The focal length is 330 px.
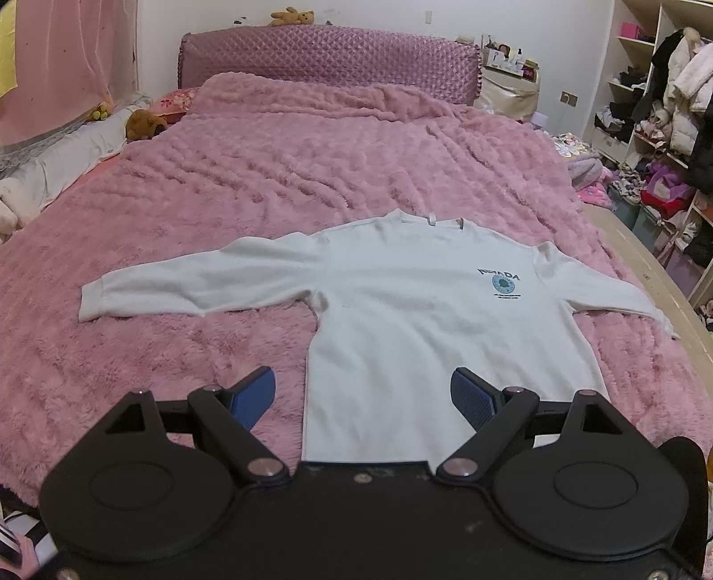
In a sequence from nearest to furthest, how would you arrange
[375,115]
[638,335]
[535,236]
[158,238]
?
[638,335], [158,238], [535,236], [375,115]

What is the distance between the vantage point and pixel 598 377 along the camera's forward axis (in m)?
0.41

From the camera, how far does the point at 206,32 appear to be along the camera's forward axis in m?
1.56

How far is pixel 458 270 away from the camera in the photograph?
57.0cm

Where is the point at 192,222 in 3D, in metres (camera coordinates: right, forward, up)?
(-0.377, 0.632, 0.135)

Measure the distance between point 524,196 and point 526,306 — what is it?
49.7 centimetres

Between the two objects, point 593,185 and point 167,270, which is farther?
point 593,185

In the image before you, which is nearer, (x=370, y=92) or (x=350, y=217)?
(x=350, y=217)

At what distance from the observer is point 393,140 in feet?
3.93

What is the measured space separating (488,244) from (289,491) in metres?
0.68

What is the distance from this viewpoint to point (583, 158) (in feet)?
3.68

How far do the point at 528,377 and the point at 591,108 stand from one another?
2751 mm

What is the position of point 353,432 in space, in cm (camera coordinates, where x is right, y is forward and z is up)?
(-1.6, 34.8, -16.6)

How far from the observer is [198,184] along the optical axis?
76.4cm

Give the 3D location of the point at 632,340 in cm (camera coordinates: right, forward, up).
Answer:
(49.5, 46.3, -10.3)

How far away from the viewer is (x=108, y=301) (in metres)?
0.41

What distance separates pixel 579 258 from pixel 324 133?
0.97 metres

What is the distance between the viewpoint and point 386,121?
1453mm

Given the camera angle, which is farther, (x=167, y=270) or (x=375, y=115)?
(x=375, y=115)

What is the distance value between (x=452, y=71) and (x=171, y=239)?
1.97 metres

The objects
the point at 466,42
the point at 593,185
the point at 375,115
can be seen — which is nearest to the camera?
the point at 593,185

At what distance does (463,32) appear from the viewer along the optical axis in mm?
1770

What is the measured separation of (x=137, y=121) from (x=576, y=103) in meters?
3.03
